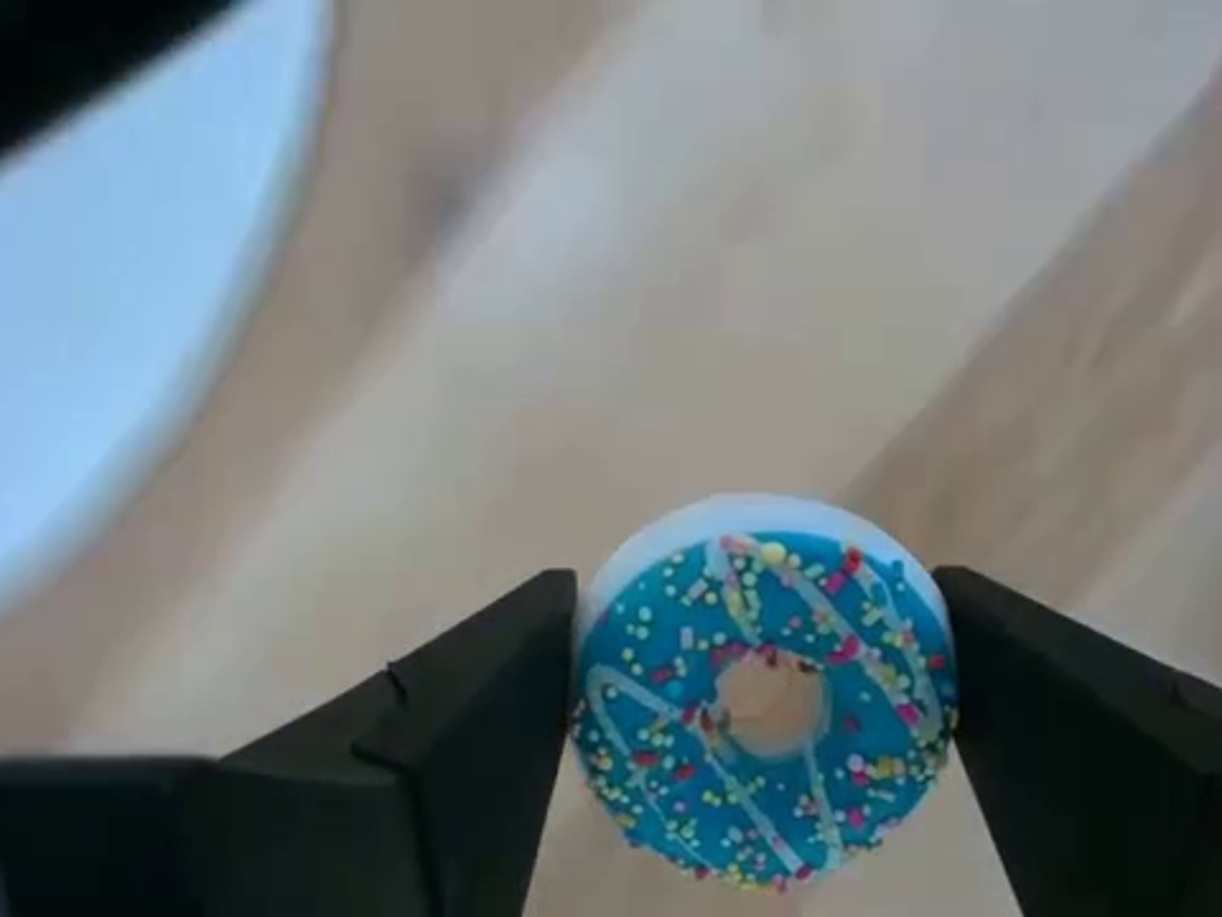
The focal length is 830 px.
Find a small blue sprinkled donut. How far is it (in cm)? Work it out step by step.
Pixel: (762, 584)
Edges: (573, 681), (954, 701)
Size in the image = √((954 - 573)² + (701 - 681)²) = 382 px
True size ≈ 4.2 cm
Distance from the camera = focal length × true size / size in the image = 830 × 4.2 / 382 = 9.1 cm
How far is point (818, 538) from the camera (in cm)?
8.5
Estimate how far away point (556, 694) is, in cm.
9.3
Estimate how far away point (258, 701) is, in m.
0.169
